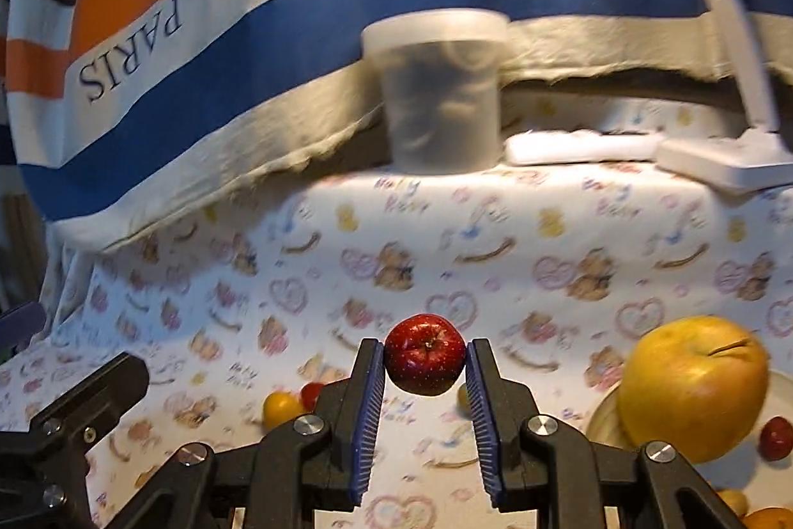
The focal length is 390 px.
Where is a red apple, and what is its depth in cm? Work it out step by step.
Location: (423, 355)
Opposite edges: (424, 314), (424, 395)
Apparent span = 395 - 314 = 81 px
Actual span ≈ 2.5 cm
Depth = focal length × actual span / apparent span = 390 × 2.5 / 81 = 12.0 cm
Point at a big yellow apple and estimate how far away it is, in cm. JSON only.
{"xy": [696, 375], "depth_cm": 14.3}
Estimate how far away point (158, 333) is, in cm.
33.9
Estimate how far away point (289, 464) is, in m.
0.06
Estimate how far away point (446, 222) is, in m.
0.25
